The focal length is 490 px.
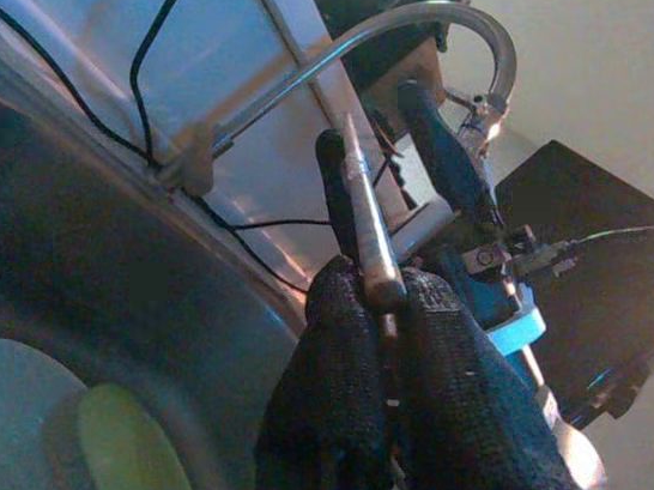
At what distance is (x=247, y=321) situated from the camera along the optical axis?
1.884 ft

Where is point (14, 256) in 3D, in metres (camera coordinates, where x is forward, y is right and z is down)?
(0.386, -0.253, 0.010)

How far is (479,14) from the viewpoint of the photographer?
41.6cm

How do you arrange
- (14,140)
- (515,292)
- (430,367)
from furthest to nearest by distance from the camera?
(14,140) > (515,292) > (430,367)

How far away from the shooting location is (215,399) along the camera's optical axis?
562 mm

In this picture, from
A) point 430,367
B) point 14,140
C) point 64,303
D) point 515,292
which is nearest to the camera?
point 430,367

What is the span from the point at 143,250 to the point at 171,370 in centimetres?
16.1

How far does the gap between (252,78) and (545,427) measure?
515 mm

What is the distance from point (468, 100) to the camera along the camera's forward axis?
33.8cm

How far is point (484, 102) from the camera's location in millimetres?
336

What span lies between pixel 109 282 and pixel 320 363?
443 millimetres

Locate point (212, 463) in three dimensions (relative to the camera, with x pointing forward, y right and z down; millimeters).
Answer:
(530, -127, 242)

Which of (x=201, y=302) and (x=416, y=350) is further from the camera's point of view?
(x=201, y=302)

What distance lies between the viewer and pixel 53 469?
0.33 metres

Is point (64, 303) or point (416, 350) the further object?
point (64, 303)

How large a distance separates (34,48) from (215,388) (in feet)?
1.27

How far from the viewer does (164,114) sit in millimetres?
502

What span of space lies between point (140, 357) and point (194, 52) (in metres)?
0.33

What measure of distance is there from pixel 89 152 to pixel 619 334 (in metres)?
0.61

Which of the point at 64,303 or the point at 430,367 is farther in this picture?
the point at 64,303

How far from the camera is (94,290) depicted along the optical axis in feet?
1.49

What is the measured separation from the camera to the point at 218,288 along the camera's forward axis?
543mm

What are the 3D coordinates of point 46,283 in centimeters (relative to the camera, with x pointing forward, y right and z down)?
(41.5, -24.4, 3.4)
